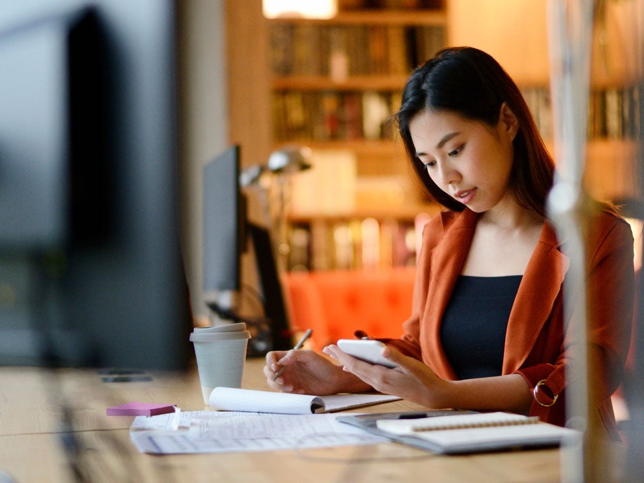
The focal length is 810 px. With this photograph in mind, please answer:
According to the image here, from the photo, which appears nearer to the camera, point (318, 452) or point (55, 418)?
point (318, 452)

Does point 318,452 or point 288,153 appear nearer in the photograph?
point 318,452

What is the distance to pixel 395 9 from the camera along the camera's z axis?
418 centimetres

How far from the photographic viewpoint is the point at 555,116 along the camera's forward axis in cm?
53

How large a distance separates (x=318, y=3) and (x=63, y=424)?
2607mm

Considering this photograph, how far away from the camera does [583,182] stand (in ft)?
1.81

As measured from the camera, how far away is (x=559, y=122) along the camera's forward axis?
1.76 ft

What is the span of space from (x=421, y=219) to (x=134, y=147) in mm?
3625

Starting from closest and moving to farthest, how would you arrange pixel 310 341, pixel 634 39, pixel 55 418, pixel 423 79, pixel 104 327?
pixel 634 39 → pixel 104 327 → pixel 55 418 → pixel 423 79 → pixel 310 341

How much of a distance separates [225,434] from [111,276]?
49 cm

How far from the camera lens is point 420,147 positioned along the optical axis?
5.31 feet

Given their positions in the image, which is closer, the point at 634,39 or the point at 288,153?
the point at 634,39

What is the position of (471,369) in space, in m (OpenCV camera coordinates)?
(0.31, 0.26, 1.64)

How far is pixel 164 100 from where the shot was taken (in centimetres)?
50

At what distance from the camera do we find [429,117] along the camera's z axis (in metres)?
1.59

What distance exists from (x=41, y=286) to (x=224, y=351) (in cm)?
75

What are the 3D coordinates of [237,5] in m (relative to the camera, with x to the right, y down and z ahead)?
(-0.37, -1.03, 3.53)

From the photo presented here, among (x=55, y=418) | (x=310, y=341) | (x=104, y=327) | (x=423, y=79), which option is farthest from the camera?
(x=310, y=341)

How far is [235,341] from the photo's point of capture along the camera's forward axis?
1358 millimetres

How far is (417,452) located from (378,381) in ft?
0.88

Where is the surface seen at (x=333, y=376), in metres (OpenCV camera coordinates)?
(0.02, 0.23, 1.40)

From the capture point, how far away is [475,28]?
4.32 metres

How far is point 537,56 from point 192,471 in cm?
399
